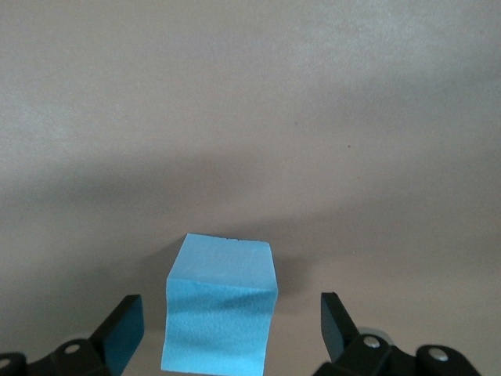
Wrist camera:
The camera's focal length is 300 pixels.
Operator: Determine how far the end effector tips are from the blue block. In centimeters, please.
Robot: About 1.6 cm
